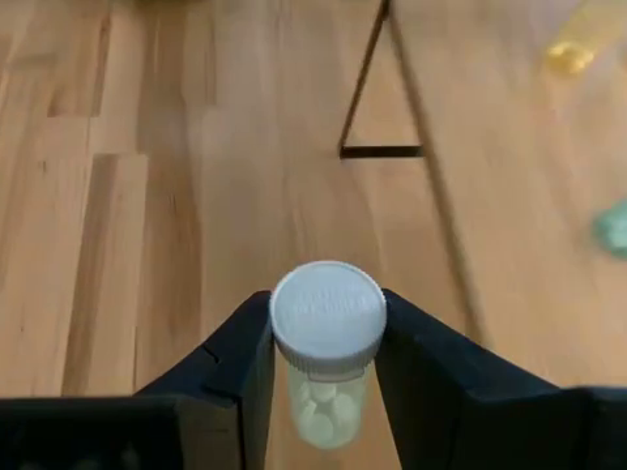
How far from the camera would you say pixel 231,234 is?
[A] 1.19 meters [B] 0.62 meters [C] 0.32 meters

[C]

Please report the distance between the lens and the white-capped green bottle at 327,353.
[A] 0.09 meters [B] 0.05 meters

[A]

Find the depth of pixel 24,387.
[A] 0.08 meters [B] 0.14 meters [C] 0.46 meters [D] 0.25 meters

[D]

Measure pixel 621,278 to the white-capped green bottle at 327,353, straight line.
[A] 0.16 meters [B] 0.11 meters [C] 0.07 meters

[A]

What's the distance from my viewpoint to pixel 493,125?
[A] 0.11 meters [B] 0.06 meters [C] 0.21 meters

[C]

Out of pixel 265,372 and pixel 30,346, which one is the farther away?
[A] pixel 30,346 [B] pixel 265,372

[A]

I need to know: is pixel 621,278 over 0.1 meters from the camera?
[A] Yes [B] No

[A]

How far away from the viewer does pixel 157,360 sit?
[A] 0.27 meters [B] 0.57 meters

[A]

